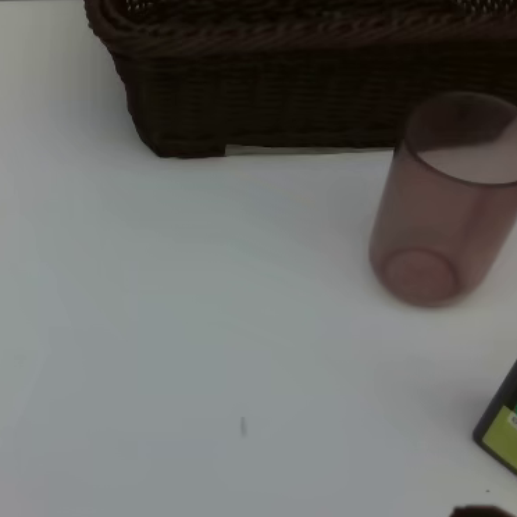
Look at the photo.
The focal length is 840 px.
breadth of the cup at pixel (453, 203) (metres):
0.067
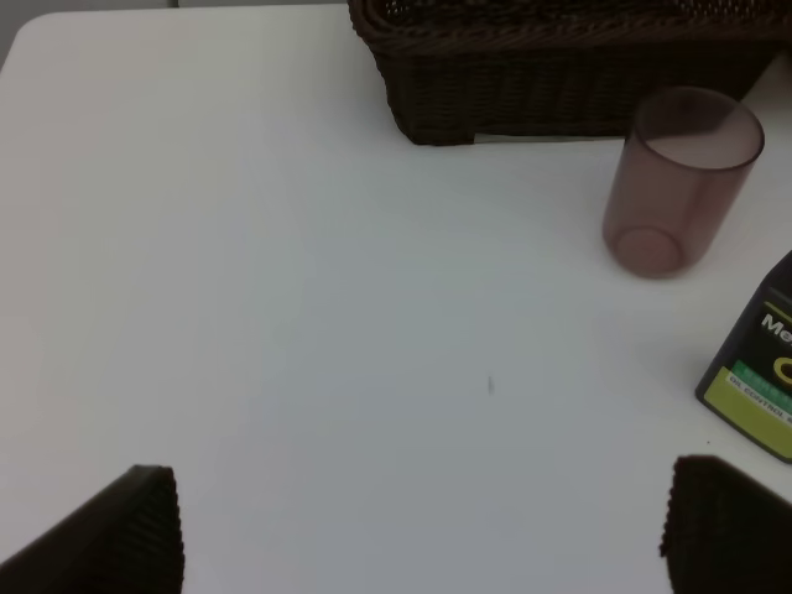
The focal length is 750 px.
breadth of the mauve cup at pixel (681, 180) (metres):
0.067
